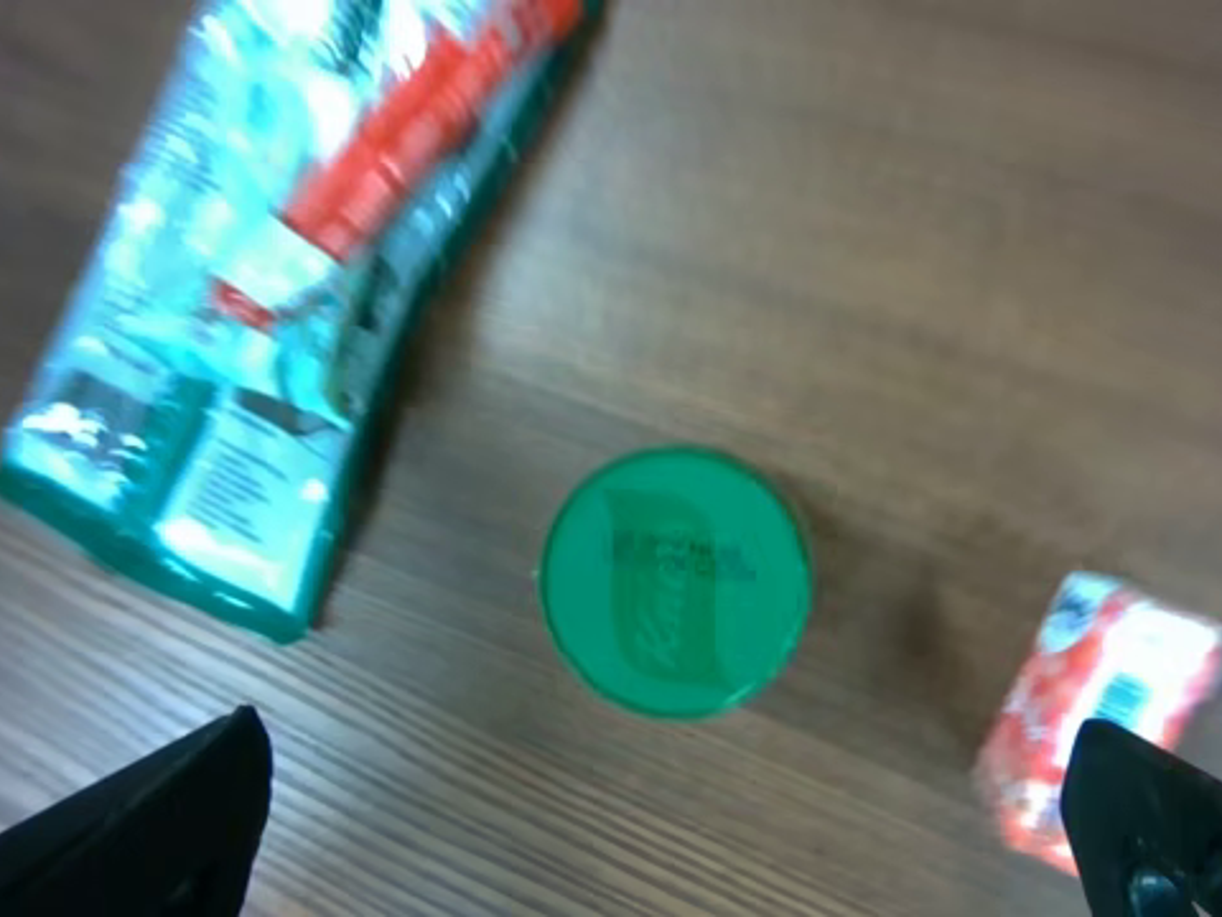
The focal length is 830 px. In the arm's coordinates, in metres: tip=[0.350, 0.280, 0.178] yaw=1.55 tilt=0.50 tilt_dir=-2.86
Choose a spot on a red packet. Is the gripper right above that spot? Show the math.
Red packet: at (1129, 658)
Where the gripper would land: (736, 625)
Offset right in the image ≈ 0.096 m
Offset up in the image ≈ -0.010 m
Image right, in the arm's axes = (cos(yaw), sin(yaw)) = (cos(1.55), sin(1.55)) = (0.021, 1.000)
Image up, in the arm's axes = (-sin(yaw), cos(yaw)) = (-1.000, 0.021)
Move = offset right · image right + offset up · image up = 0.096 · (0.021, 1.000) + (-0.010) · (-1.000, 0.021) = (0.012, 0.096) m
New position = tip + move = (0.350, 0.280) + (0.012, 0.096) = (0.362, 0.376) m
Length of the move = √(0.012² + 0.096²) = 0.097 m
Lined up (within 0.02 m)? 0.097 ≥ 0.02, so no
